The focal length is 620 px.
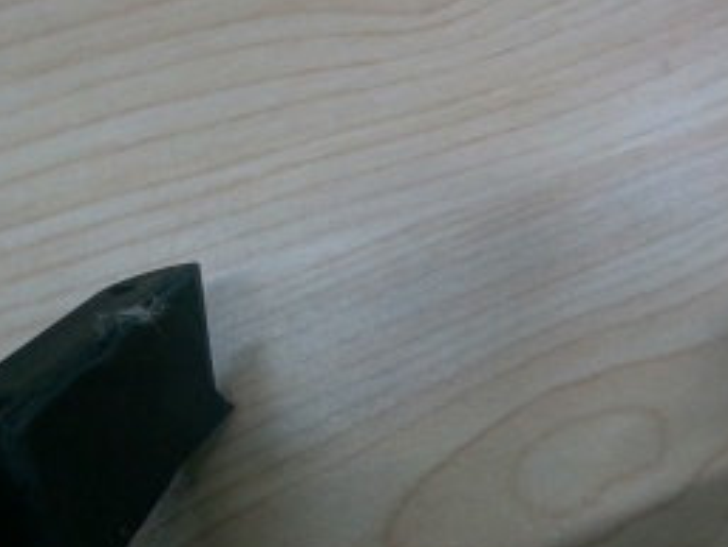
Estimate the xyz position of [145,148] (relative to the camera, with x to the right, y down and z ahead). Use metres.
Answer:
(-0.041, -0.024, 0.125)

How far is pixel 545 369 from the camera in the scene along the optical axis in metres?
0.097

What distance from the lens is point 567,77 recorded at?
0.120 metres

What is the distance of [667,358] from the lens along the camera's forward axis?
9.4 cm

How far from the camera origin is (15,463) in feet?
0.193

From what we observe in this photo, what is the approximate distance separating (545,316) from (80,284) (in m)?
0.081

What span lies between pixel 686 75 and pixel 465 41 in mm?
46

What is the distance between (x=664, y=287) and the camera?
0.325 feet

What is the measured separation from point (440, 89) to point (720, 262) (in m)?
0.063

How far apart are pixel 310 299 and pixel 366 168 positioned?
0.090 ft

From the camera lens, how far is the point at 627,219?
4.15 inches

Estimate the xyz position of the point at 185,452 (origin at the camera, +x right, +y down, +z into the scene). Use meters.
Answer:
(-0.022, 0.023, 0.083)

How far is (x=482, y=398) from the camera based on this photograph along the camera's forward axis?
97 mm

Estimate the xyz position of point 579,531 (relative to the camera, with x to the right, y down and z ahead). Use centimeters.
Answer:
(3.1, 3.8, 8.6)

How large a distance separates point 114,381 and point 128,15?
101 millimetres

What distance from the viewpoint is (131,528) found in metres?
0.073

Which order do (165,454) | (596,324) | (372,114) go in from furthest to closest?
(372,114) > (596,324) > (165,454)

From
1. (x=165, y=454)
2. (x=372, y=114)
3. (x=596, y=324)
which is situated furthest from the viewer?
(x=372, y=114)

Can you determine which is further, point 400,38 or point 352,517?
point 400,38

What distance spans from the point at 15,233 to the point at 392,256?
69 millimetres

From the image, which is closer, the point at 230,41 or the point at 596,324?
the point at 596,324

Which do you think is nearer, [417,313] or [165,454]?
[165,454]

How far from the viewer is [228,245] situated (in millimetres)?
115
